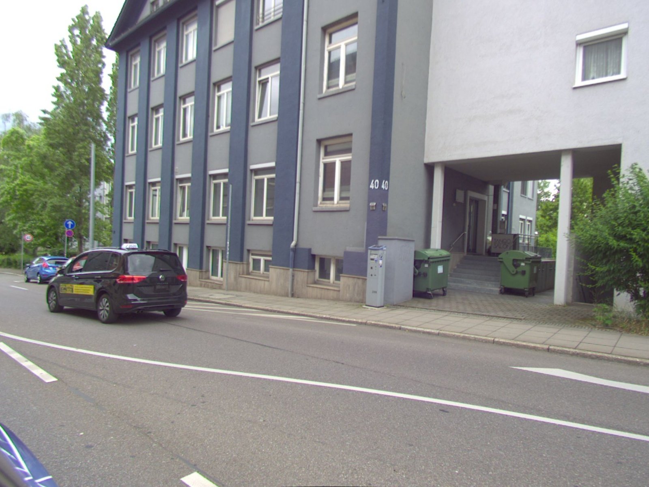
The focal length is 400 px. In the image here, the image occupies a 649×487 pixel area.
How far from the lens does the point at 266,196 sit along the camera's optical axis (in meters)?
15.7

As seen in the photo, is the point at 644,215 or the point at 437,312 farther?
the point at 437,312

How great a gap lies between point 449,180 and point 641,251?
822 cm

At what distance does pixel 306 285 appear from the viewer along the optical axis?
44.8 ft

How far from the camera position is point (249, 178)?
637 inches

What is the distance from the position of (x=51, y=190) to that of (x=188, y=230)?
75.0ft

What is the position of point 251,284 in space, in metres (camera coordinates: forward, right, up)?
(15.59, -2.80, -1.52)

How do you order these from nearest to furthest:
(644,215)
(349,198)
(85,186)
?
(644,215) → (349,198) → (85,186)

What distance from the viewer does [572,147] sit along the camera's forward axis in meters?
10.8

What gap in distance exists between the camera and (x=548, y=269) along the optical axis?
49.5 ft

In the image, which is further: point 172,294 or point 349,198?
point 349,198

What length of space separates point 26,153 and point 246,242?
3445 cm

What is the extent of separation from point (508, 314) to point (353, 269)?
178 inches

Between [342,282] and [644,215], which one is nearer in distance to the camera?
[644,215]

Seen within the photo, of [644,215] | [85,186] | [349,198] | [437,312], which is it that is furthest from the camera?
[85,186]

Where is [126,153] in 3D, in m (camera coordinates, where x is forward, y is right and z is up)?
(24.28, -11.77, 5.21)

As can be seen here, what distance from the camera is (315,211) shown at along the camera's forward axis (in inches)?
536

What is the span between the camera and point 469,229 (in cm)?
1724

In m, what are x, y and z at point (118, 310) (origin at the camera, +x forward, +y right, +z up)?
(8.50, -4.28, -1.35)

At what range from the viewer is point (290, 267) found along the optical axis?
553 inches

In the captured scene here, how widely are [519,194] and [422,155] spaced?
2249 cm

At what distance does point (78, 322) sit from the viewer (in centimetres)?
910

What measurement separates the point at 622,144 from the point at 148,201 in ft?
69.0
